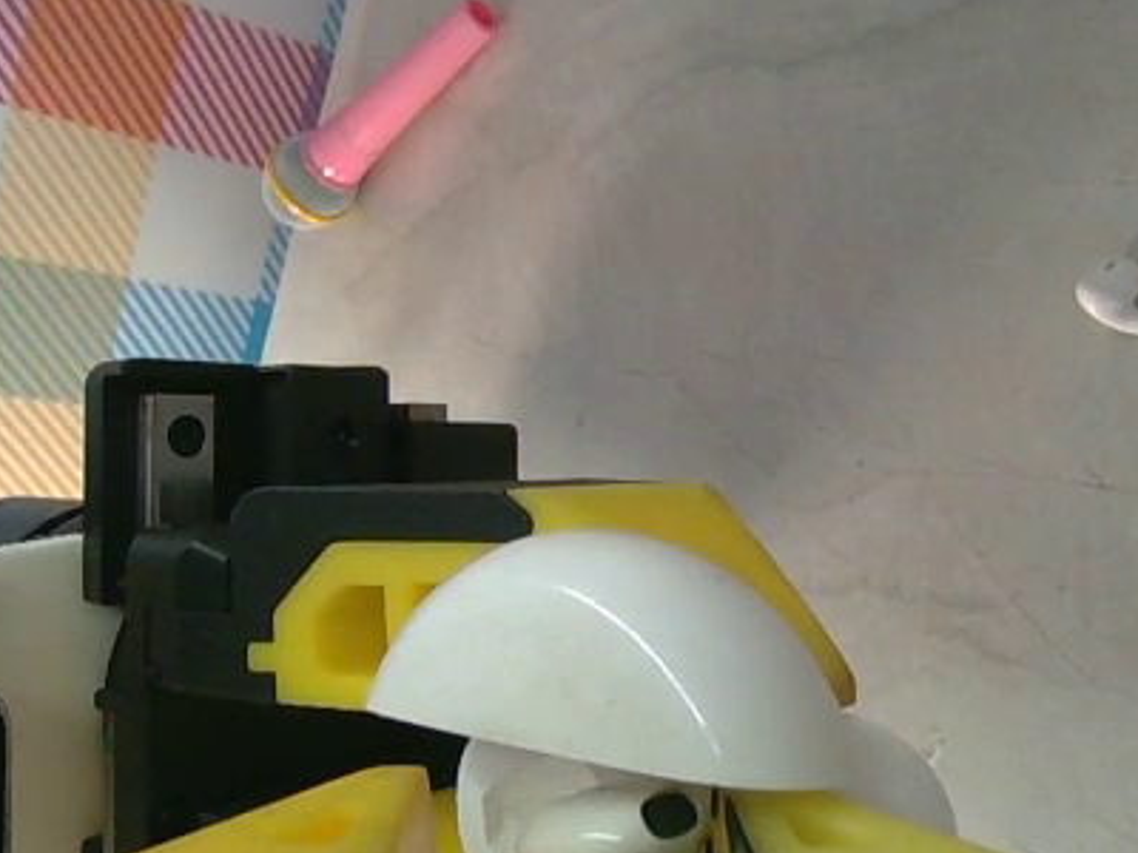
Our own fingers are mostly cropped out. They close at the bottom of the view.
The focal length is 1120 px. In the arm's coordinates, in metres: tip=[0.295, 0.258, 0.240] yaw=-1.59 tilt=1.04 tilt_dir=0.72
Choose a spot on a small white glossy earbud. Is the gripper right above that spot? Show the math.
Small white glossy earbud: at (1116, 294)
Spot straight below the gripper: (581, 828)
Offset right in the picture ≈ -0.039 m, ignoring height (the point only appears right of the landing spot because of the viewpoint)
Offset up in the picture ≈ 0.105 m
Picture right, in the arm's axes = (cos(yaw), sin(yaw)) = (cos(-1.59), sin(-1.59)) = (-0.019, -1.000)
Picture up, in the arm's axes = (-sin(yaw), cos(yaw)) = (1.000, -0.019)
Move = offset right · picture right + offset up · picture up = -0.039 · (-0.019, -1.000) + 0.105 · (1.000, -0.019) = (0.106, 0.037) m
New position = tip + move = (0.295, 0.258) + (0.106, 0.037) = (0.401, 0.295) m
Distance to move = √(0.106² + 0.037²) = 0.112 m
Lined up (within 0.02 m)? 0.112 ≥ 0.02, so no
